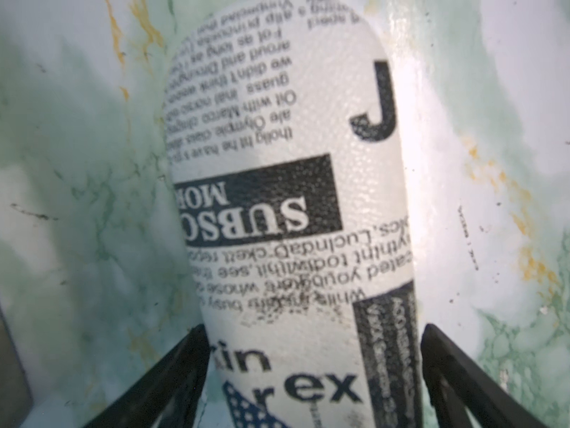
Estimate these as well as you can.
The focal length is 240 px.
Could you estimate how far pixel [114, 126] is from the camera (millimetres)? 88
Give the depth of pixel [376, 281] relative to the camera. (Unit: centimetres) 6.1
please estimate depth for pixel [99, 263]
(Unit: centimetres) 9.8
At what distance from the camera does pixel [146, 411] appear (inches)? 2.9
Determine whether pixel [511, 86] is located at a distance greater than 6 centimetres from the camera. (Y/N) Y
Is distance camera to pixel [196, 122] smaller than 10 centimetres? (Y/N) Y
